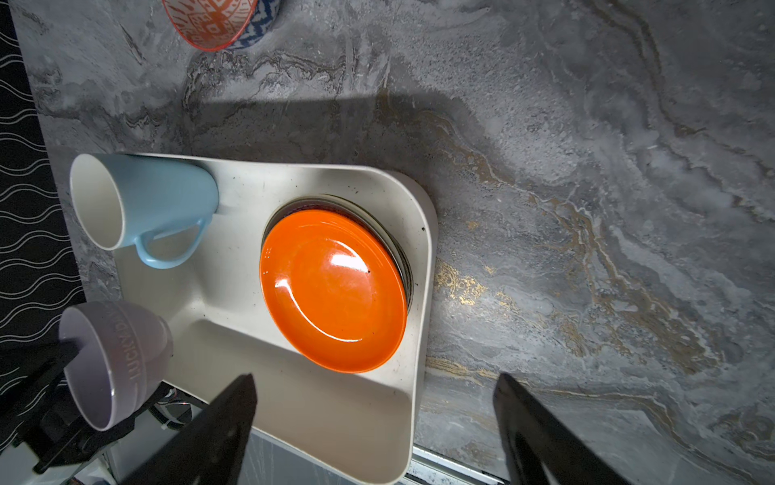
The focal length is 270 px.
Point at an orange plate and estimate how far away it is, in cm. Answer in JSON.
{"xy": [332, 288], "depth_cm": 25.7}
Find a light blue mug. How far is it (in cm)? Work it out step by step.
Location: (141, 199)
Endpoints: (127, 245), (152, 157)
Size in the image = √((152 - 127)² + (245 - 157)²) = 91 px
Actual size ≈ 8.3 cm
Depth = focal length · actual size / size in the image = 270 · 8.3 / 91 = 24.6 cm
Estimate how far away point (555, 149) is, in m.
0.20
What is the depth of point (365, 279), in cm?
24.0
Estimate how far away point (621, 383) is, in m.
0.21
